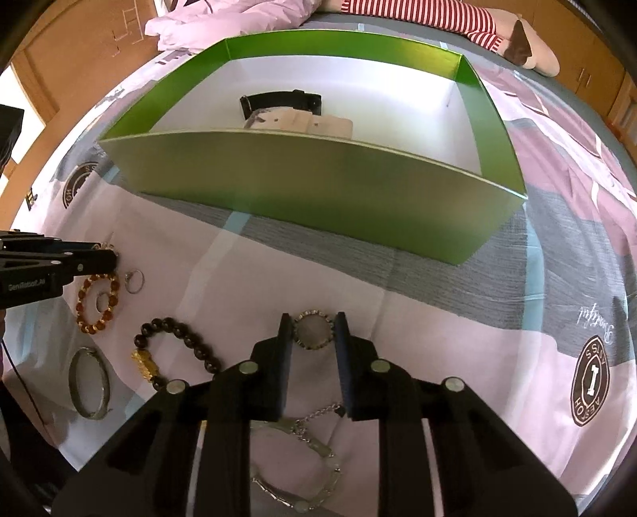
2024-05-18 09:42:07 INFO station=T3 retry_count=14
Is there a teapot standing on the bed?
No, there isn't.
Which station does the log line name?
T3
The patterned bedsheet located at <517, 318> and the black watch located at <278, 101>: which of them is farther from the lens?
The black watch.
How far is the black watch located at <278, 101> away from the patterned bedsheet located at <517, 318> (cm)?
26.7 centimeters.
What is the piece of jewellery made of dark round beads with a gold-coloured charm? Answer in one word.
Bracelet
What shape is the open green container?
Rectangular
